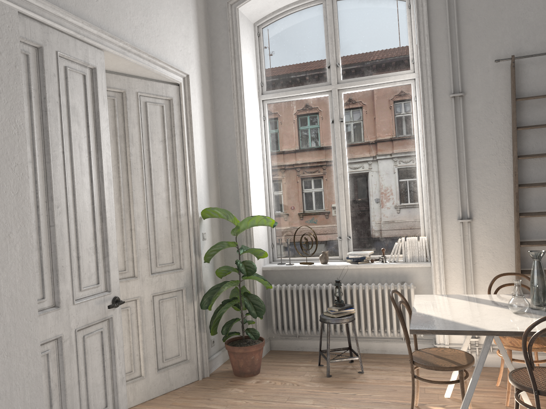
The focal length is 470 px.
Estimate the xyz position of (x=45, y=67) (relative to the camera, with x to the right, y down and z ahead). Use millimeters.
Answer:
(-1395, -862, 2894)

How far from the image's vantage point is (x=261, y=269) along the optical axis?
206 inches

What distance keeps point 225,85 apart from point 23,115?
2695 millimetres

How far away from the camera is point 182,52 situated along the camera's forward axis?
4547 mm

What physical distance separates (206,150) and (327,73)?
1620 mm

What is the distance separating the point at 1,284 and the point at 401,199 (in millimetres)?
3833

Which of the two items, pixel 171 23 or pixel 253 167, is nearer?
pixel 171 23

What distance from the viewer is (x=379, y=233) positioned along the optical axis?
5133 millimetres

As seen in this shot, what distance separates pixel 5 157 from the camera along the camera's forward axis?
2561mm

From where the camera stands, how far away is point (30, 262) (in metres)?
2.68

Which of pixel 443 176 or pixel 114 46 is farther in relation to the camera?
pixel 443 176

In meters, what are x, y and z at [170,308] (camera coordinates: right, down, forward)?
(-0.93, 0.91, 4.31)

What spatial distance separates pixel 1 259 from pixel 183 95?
2.49 m

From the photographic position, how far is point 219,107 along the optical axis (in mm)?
5130

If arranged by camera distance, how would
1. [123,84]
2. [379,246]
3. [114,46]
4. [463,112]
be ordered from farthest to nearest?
1. [379,246]
2. [463,112]
3. [123,84]
4. [114,46]

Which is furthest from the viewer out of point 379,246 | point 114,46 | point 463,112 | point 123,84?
point 379,246

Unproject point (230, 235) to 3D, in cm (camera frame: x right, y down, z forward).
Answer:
(-47, 29, 513)

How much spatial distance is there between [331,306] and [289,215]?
117 cm

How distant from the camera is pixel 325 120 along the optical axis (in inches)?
208

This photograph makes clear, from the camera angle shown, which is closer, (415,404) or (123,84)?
(415,404)

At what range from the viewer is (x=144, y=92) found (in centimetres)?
418

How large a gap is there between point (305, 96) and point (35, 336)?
373cm

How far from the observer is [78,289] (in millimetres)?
3082
